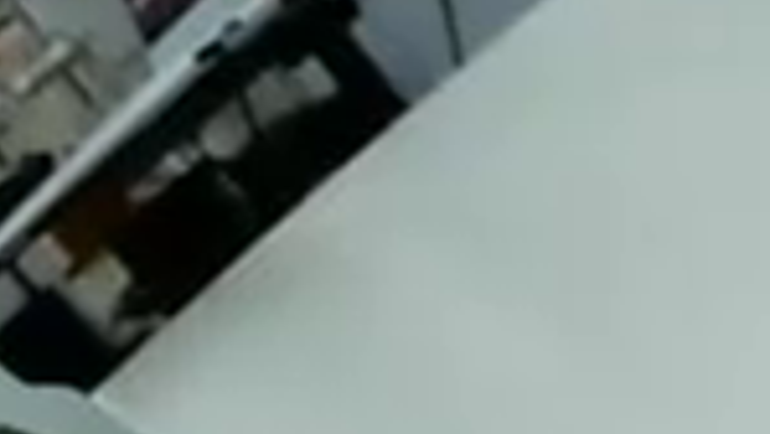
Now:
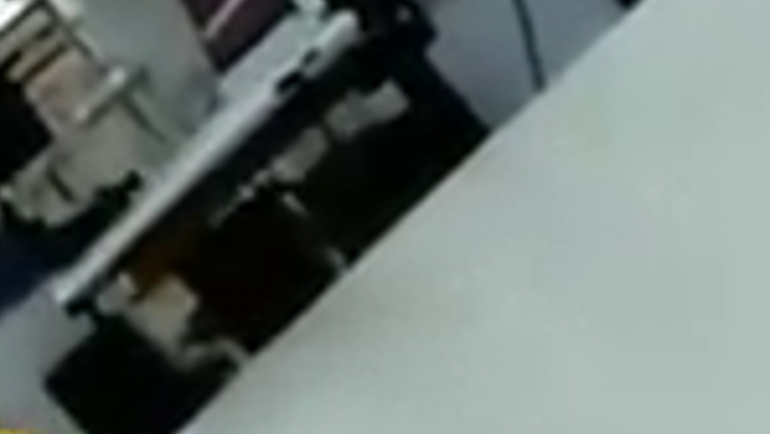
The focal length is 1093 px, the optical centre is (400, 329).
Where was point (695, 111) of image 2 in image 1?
[604, 89]
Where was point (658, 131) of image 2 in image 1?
[567, 108]
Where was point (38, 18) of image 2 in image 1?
out of view
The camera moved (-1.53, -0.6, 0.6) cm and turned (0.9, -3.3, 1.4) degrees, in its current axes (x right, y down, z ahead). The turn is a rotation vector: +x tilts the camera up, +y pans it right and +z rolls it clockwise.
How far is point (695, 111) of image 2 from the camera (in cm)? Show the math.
Same point in image 1: (604, 89)
Lens distortion: too large to triangulate
Depth by eye ≈ 47.6 cm
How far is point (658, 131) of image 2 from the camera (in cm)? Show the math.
Same point in image 1: (567, 108)
Lens distortion: too large to triangulate
Depth by eye ≈ 48.4 cm
